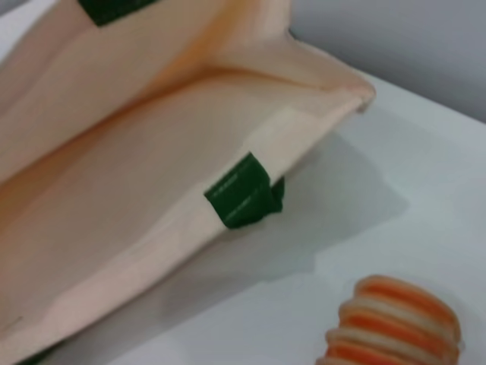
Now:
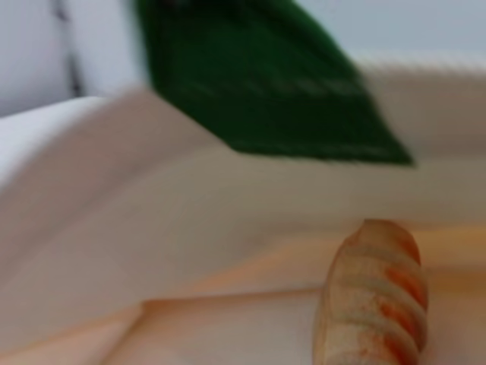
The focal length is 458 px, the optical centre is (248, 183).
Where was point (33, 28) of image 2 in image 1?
out of view
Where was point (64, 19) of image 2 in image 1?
out of view
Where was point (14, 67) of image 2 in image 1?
out of view
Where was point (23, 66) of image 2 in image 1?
out of view
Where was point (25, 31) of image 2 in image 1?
out of view
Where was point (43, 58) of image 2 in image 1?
out of view
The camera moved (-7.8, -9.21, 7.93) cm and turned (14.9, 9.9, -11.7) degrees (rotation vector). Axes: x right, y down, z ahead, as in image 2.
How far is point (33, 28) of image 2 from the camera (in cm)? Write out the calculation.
Same point in image 1: out of view, so can't triangulate
Depth ≈ 61.1 cm
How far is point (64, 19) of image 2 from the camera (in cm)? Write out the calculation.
Same point in image 1: out of view, so can't triangulate
Depth ≈ 63.2 cm
